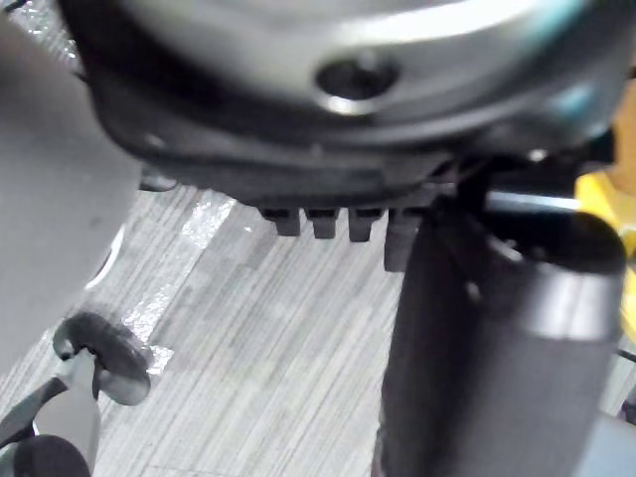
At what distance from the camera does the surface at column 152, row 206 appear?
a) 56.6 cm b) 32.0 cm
a)
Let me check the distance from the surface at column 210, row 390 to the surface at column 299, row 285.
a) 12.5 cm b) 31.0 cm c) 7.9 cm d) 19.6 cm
b)
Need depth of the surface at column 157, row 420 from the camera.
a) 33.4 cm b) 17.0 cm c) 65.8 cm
c)
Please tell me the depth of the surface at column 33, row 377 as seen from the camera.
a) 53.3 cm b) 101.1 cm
a)
